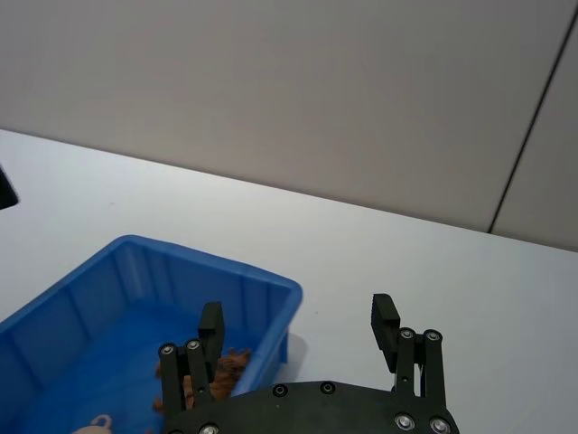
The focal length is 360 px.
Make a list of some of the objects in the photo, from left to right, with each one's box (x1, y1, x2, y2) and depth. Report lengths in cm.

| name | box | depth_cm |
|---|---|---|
| blue plastic bin | [0, 236, 302, 434] | 29.2 |
| brown plush toy | [153, 348, 250, 412] | 26.1 |

